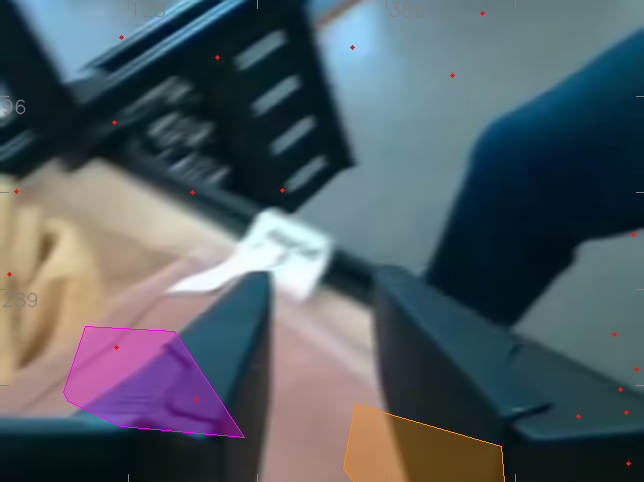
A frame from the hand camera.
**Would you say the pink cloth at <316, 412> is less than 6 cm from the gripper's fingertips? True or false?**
false

